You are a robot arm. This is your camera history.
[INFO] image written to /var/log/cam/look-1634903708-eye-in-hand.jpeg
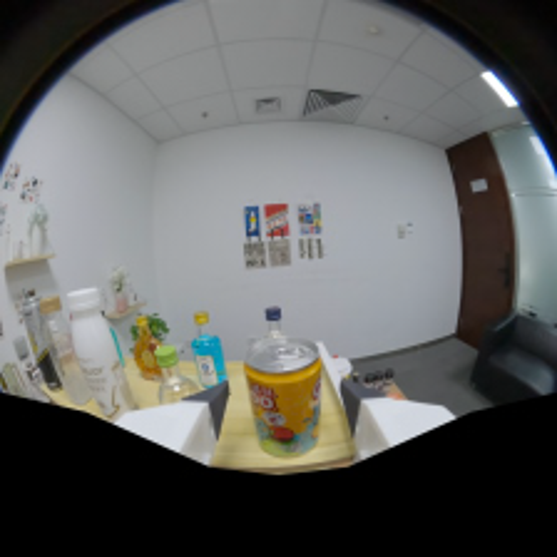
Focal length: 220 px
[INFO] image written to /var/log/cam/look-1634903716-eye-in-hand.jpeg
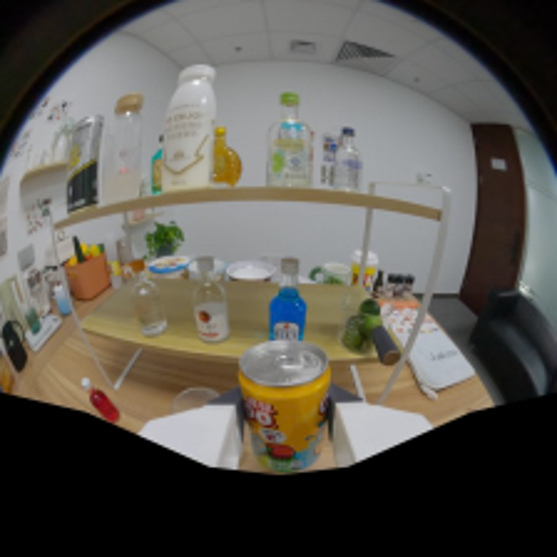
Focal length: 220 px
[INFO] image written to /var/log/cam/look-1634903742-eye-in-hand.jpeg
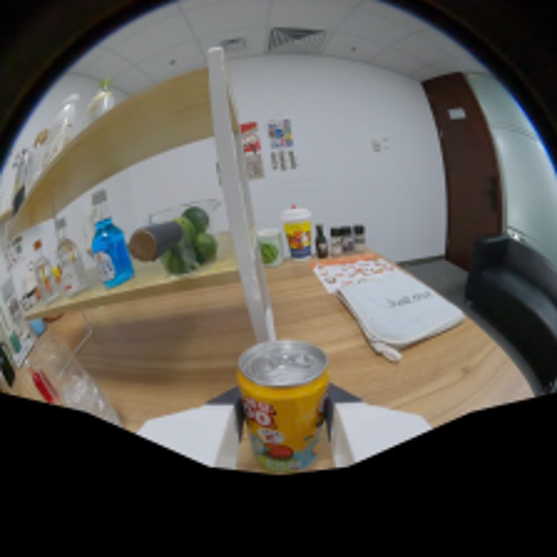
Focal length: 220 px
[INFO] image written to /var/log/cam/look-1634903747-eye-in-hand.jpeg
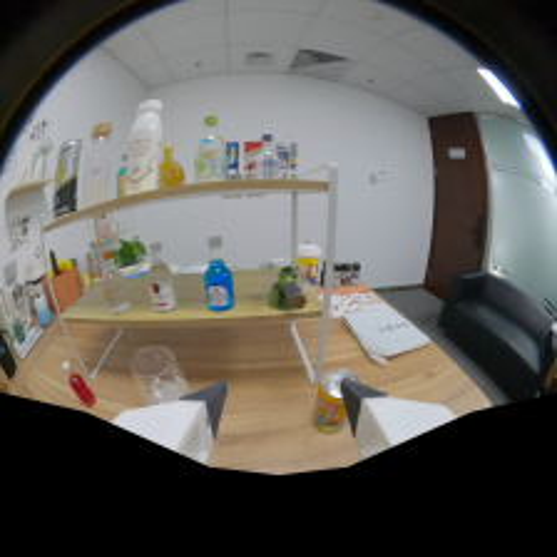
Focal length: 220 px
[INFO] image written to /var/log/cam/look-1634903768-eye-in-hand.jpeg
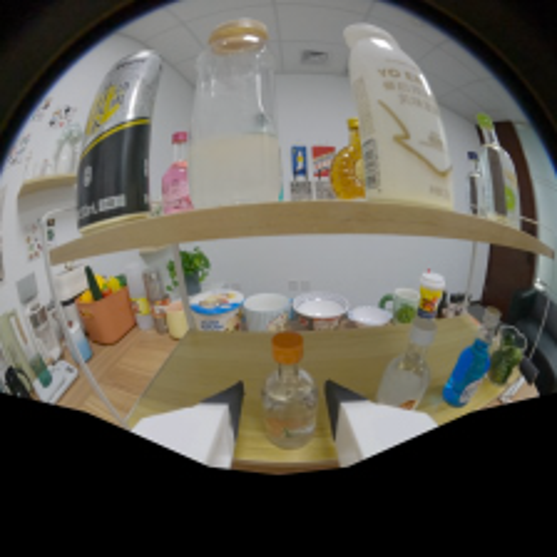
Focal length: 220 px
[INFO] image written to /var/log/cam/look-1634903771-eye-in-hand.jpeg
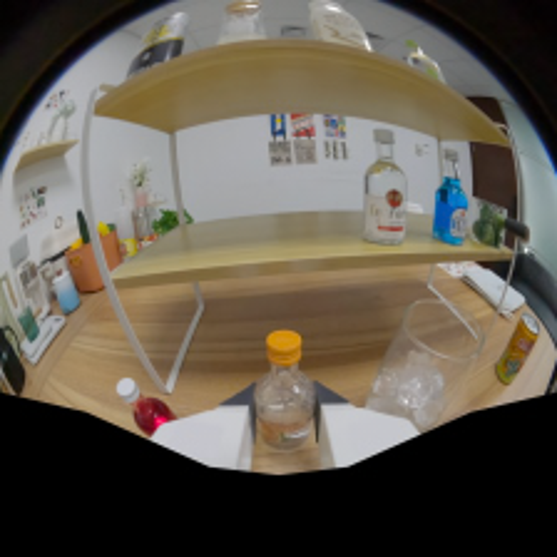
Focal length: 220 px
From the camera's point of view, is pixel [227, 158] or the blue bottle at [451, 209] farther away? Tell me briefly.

pixel [227, 158]

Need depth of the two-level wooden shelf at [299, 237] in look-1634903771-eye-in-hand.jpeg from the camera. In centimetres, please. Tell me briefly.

19 centimetres or so.

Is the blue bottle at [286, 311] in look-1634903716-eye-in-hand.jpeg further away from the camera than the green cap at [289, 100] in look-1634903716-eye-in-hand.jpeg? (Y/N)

Y

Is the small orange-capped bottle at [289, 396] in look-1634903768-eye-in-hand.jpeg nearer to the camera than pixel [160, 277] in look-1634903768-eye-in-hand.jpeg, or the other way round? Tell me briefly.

The small orange-capped bottle at [289, 396] in look-1634903768-eye-in-hand.jpeg.

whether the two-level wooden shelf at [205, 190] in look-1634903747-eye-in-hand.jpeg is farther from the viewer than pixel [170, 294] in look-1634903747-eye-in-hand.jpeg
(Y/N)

N

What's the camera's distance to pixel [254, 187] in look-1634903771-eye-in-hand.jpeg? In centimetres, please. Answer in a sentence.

I'd say 178 centimetres.

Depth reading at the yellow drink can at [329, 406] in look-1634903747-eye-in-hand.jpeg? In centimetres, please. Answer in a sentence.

The depth is 23 centimetres.

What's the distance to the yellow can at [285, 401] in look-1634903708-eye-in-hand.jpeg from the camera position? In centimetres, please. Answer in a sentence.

The yellow can at [285, 401] in look-1634903708-eye-in-hand.jpeg sits about 12 centimetres away.

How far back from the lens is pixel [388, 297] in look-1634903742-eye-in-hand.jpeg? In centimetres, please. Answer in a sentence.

It's 35 centimetres away.

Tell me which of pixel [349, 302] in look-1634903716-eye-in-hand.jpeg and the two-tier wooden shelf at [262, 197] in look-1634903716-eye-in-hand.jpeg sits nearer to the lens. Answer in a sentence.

The two-tier wooden shelf at [262, 197] in look-1634903716-eye-in-hand.jpeg sits closer.

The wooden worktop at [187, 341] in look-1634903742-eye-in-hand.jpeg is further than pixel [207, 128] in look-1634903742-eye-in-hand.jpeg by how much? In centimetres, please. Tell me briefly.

Looks like 12 centimetres.

